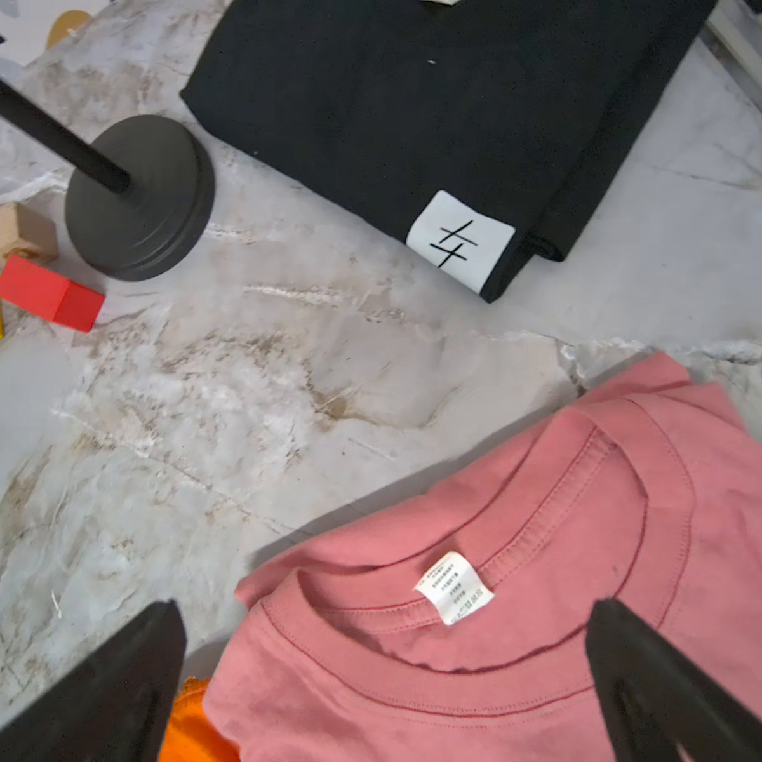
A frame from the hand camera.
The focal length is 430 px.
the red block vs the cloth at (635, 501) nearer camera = the cloth
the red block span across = 28 mm
